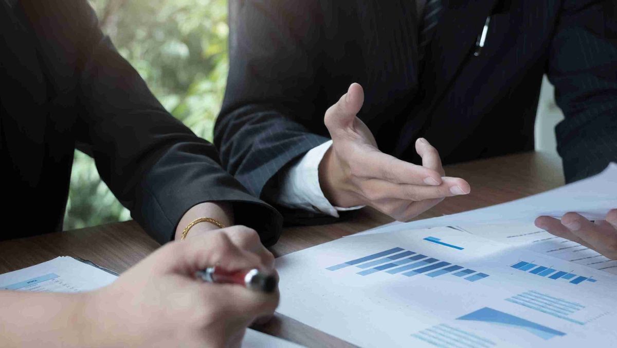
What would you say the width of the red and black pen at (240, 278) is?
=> 1.2 cm.
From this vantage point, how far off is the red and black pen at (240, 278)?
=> 76.8 cm.
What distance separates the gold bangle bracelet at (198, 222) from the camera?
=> 108.8 cm.
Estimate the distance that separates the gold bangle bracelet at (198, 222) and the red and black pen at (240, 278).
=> 32.9 cm.
